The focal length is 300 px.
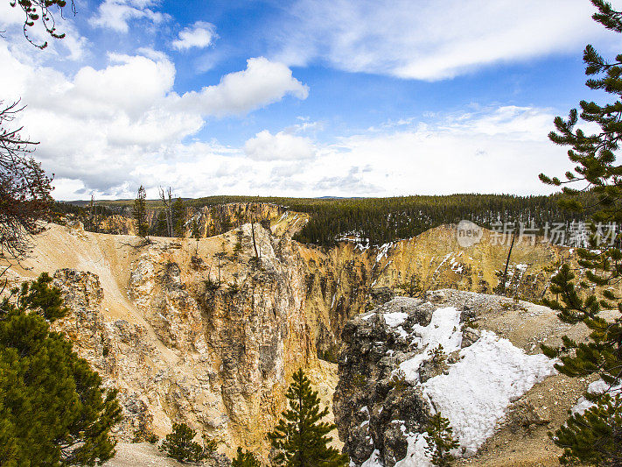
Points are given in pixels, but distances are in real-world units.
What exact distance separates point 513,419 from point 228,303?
67.1ft

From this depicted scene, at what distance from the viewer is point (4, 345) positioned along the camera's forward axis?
180 inches

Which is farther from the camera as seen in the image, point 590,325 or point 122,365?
point 122,365

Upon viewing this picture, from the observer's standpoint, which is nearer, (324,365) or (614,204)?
(614,204)

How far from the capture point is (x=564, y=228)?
68614mm

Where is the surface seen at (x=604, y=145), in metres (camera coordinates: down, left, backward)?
(-1.46, -4.91, -5.21)

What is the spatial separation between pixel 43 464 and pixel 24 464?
1.16 metres

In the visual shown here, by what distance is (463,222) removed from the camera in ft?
252

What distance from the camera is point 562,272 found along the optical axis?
580 cm

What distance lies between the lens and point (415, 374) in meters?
15.4

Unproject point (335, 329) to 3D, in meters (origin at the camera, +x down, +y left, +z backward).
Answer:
(21.73, -5.41, -68.54)

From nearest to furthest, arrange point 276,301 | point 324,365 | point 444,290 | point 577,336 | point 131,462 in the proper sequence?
point 131,462
point 577,336
point 444,290
point 276,301
point 324,365

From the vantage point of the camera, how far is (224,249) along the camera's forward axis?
2821cm

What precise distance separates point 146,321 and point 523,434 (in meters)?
22.8

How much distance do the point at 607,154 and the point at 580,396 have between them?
9.76m

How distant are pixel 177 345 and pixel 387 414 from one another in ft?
53.2

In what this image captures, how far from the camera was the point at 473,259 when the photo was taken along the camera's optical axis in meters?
71.1

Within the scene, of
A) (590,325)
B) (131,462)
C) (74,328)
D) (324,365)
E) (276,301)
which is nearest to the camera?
(590,325)

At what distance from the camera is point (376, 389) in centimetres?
1621

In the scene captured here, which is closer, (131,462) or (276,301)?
(131,462)

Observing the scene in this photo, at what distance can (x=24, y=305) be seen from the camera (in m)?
5.64

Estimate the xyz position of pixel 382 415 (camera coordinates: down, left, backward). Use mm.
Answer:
(8942, -3487, -14873)

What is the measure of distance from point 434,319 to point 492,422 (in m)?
6.82
